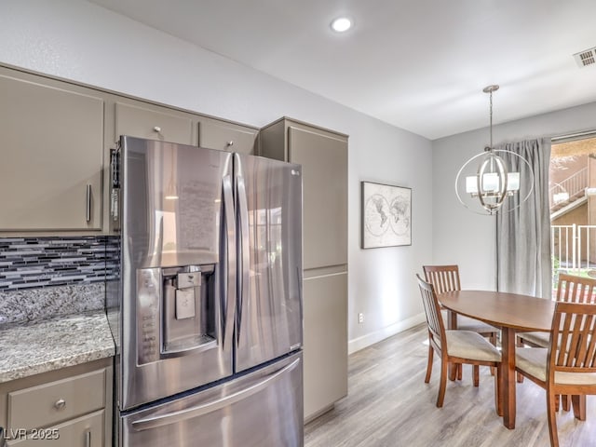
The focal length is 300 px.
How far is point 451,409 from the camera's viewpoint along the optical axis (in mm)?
2314

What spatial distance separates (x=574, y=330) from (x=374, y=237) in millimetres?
1973

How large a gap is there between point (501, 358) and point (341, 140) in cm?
199

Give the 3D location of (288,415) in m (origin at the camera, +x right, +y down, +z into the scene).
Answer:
(-0.06, 1.10, 1.71)

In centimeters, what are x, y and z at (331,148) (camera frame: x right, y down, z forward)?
(24, -56, 220)

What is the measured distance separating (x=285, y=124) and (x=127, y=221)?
116 cm

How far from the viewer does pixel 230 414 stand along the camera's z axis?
4.78 ft

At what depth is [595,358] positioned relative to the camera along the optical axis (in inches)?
72.1

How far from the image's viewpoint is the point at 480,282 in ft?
13.1

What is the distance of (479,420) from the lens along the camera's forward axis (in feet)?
7.14

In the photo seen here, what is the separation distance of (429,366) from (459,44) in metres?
2.65

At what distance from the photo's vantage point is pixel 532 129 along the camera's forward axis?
355cm

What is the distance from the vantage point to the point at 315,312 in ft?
6.82

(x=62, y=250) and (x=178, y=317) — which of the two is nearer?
(x=178, y=317)

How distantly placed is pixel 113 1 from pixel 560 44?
9.90 ft

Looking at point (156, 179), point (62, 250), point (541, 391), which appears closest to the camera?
point (156, 179)

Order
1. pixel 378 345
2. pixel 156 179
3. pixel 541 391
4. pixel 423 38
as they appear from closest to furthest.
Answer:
pixel 156 179 → pixel 423 38 → pixel 541 391 → pixel 378 345

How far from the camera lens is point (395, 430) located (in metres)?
2.09

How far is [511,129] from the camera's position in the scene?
3.71 metres

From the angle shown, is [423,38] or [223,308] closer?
[223,308]

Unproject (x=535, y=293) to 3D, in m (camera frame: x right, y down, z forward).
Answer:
(2.73, 0.81, 3.42)

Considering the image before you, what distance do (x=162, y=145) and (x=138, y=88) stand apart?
949 mm

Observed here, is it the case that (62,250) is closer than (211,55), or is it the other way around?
(62,250)
